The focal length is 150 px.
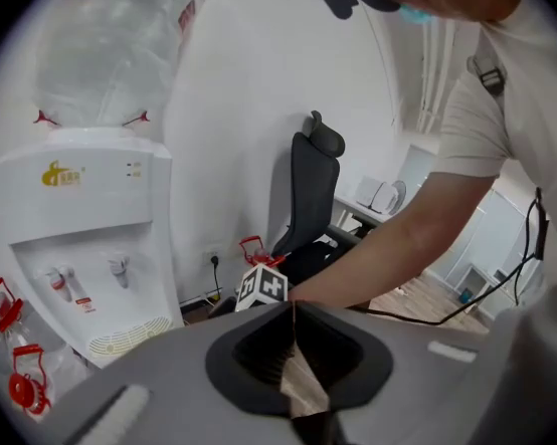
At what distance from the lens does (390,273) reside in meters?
0.209

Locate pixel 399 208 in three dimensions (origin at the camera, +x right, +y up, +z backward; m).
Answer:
(2.665, 0.337, -2.774)

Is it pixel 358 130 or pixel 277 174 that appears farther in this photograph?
pixel 358 130

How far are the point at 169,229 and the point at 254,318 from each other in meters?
0.231

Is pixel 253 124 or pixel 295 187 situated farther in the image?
pixel 295 187

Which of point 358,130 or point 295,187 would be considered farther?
point 358,130

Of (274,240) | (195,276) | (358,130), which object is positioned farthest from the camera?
(358,130)

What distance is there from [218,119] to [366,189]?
48.00 inches

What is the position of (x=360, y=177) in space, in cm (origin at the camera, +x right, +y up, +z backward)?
(93.2, 52.9, -156.7)

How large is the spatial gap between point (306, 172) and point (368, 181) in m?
0.821

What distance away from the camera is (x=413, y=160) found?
8.801 feet

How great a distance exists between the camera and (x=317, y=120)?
0.615 m

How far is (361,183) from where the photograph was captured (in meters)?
1.225

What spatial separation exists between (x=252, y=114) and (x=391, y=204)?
4.311 ft

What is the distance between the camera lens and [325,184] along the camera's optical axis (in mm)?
851

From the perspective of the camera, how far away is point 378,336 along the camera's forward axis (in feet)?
0.170

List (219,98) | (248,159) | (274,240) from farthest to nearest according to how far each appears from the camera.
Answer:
(274,240) > (248,159) > (219,98)

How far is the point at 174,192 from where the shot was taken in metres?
0.459

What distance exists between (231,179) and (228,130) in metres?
0.187

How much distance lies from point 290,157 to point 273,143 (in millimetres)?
134

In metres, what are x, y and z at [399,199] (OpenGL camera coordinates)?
(2.604, 0.527, -2.705)

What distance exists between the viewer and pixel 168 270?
255mm

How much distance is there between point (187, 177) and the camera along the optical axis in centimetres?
46.8
